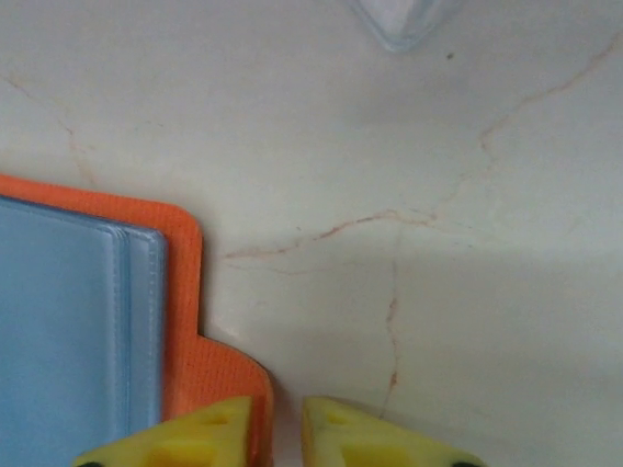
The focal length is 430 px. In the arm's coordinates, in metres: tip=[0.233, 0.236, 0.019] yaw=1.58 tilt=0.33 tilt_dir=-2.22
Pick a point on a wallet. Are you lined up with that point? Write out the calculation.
Wallet: pixel (44, 296)
Going straight down, the gripper lands at: (282, 406)
Gap right in the picture ≈ -0.055 m
Gap up in the picture ≈ 0.024 m
Picture right, in the arm's axes = (cos(yaw), sin(yaw)) = (cos(1.58), sin(1.58)) = (-0.009, 1.000)
Picture up, in the arm's axes = (-sin(yaw), cos(yaw)) = (-1.000, -0.009)
Move = gap right × picture right + gap up × picture up = -0.055 × (-0.009, 1.000) + 0.024 × (-1.000, -0.009) = (-0.024, -0.055) m
New position = tip + move = (0.233, 0.236) + (-0.024, -0.055) = (0.209, 0.181) m
Distance to move = √((-0.024)² + (-0.055)²) = 0.060 m
Lined up (within 0.02 m)? 0.060 ≥ 0.02, so no
